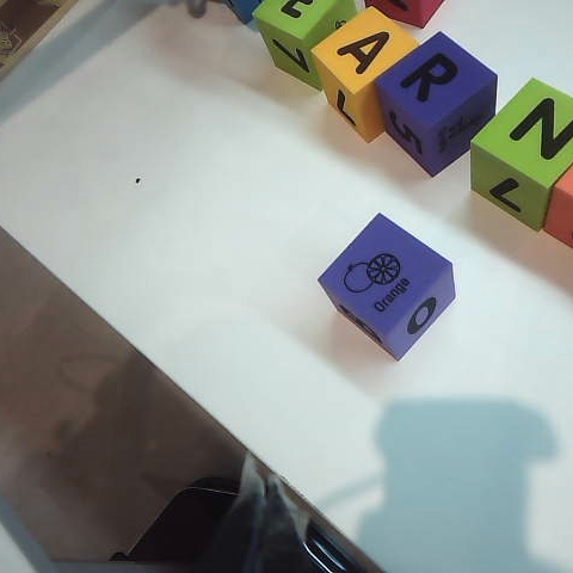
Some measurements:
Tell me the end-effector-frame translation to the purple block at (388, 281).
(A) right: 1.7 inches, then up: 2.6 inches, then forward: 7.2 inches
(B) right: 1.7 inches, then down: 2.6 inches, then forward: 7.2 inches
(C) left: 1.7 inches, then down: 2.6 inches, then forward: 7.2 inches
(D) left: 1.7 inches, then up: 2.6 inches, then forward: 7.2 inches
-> (B)
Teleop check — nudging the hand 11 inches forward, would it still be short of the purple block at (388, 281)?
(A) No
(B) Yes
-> (A)
